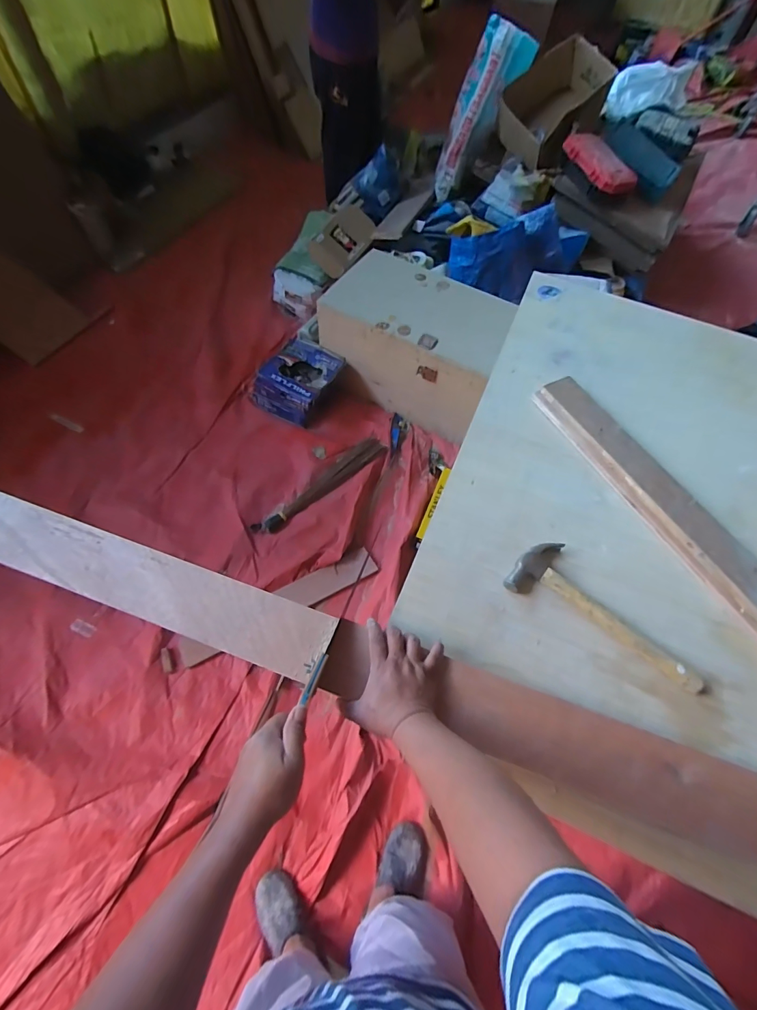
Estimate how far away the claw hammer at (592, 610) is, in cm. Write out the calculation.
Edges: (506, 575), (707, 689)
Physical size across the view: about 37.9 cm
Size in the image = sqrt((707 - 506)^2 + (689 - 575)^2) = 231 px
Focal length: about 410 px
Distance from the camera = focal length * physical size / size in the image = 410 * 37.9 / 231 = 67.3 cm
